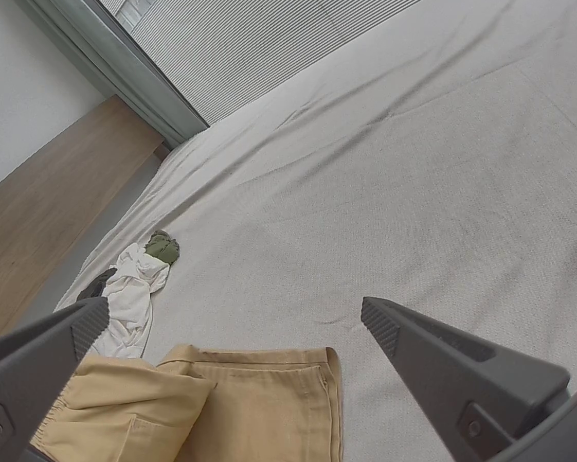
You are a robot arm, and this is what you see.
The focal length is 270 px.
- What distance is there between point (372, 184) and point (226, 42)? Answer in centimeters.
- 106.5 cm
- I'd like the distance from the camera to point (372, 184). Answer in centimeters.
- 34.2 cm
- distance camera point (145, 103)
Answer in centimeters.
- 112.6 cm
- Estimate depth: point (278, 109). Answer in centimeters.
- 76.8 cm
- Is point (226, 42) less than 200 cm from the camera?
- yes
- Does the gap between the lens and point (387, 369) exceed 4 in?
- yes
